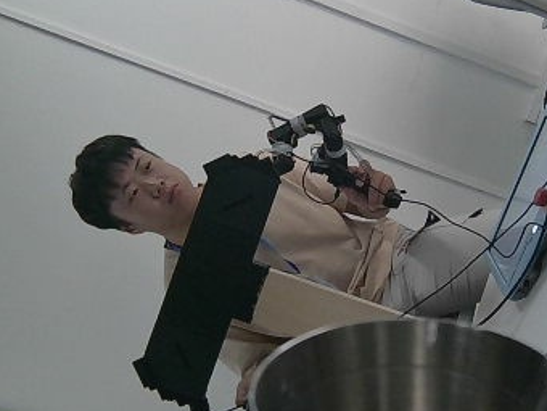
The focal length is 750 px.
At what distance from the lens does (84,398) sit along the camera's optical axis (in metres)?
2.529

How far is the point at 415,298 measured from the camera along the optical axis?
1.652 m

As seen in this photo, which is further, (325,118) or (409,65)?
(409,65)

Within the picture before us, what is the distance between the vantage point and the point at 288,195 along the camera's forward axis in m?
1.816

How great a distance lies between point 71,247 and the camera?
2581 millimetres

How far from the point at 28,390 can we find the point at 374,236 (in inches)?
54.62

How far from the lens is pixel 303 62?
8.736ft

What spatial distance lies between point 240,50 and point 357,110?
1.510 feet

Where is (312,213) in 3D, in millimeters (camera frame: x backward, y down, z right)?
(-1803, 19, 95)

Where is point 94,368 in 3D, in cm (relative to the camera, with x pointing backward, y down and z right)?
(-254.1, 54.1, -59.3)

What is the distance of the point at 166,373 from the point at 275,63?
5.240 feet

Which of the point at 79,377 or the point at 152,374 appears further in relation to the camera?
the point at 79,377

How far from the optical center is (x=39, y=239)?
8.469ft

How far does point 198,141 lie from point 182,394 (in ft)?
4.778

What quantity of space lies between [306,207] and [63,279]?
1.114m

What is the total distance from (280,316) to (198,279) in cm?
15.3

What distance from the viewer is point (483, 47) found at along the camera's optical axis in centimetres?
268.2

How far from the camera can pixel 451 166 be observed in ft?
8.721

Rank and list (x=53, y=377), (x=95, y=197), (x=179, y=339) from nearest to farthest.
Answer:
(x=179, y=339) → (x=95, y=197) → (x=53, y=377)

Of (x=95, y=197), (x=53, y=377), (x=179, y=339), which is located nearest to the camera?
(x=179, y=339)

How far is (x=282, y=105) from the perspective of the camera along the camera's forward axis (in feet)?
8.703

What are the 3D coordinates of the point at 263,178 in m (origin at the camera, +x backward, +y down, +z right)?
(-1.292, -0.047, -0.017)

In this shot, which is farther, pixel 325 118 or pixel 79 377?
pixel 79 377
